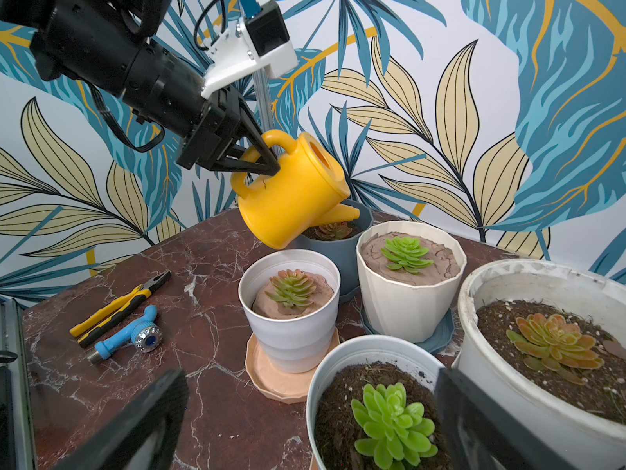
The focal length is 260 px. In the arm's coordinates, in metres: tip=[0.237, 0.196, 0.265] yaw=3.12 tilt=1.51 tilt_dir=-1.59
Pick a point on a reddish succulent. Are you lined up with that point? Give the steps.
Reddish succulent: at (333, 231)
Where the gripper would land if lowered straight down: below the picture
Error right in the picture ≈ 0.025 m
Error up in the picture ≈ 0.324 m
Picture right, in the arm's axes = (cos(yaw), sin(yaw)) = (cos(3.12), sin(3.12)) = (-1.000, 0.022)
Picture up, in the arm's axes = (-sin(yaw), cos(yaw)) = (-0.022, -1.000)
Move = error right × picture right + error up × picture up = 0.025 × (-1.000, 0.022) + 0.324 × (-0.022, -1.000) = (-0.032, -0.323) m
New position = tip + move = (0.237, 0.196) + (-0.032, -0.323) = (0.205, -0.127) m
Length of the move = √((-0.032)² + (-0.323)²) = 0.325 m
Lined up (within 0.02 m)? 0.325 ≥ 0.02, so no
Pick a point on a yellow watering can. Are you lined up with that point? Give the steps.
Yellow watering can: at (290, 191)
Where the gripper would land if lowered straight down: below the picture
Error right in the picture ≈ -0.028 m
Error up in the picture ≈ 0.235 m
Picture right, in the arm's axes = (cos(yaw), sin(yaw)) = (cos(3.12), sin(3.12)) = (-1.000, 0.022)
Picture up, in the arm's axes = (-sin(yaw), cos(yaw)) = (-0.022, -1.000)
Move = error right × picture right + error up × picture up = -0.028 × (-1.000, 0.022) + 0.235 × (-0.022, -1.000) = (0.023, -0.236) m
New position = tip + move = (0.237, 0.196) + (0.023, -0.236) = (0.260, -0.040) m
Length of the move = √(0.023² + (-0.236)²) = 0.237 m
Lined up (within 0.02 m)? 0.237 ≥ 0.02, so no
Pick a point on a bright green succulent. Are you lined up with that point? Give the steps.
Bright green succulent: at (392, 427)
Where the gripper would land if lowered straight down: below the picture
Error right in the picture ≈ 0.049 m
Error up in the picture ≈ 0.046 m
Picture right, in the arm's axes = (cos(yaw), sin(yaw)) = (cos(3.12), sin(3.12)) = (-1.000, 0.022)
Picture up, in the arm's axes = (-sin(yaw), cos(yaw)) = (-0.022, -1.000)
Move = error right × picture right + error up × picture up = 0.049 × (-1.000, 0.022) + 0.046 × (-0.022, -1.000) = (-0.050, -0.045) m
New position = tip + move = (0.237, 0.196) + (-0.050, -0.045) = (0.187, 0.151) m
Length of the move = √((-0.050)² + (-0.045)²) = 0.067 m
Lined up (within 0.02 m)? 0.067 ≥ 0.02, so no
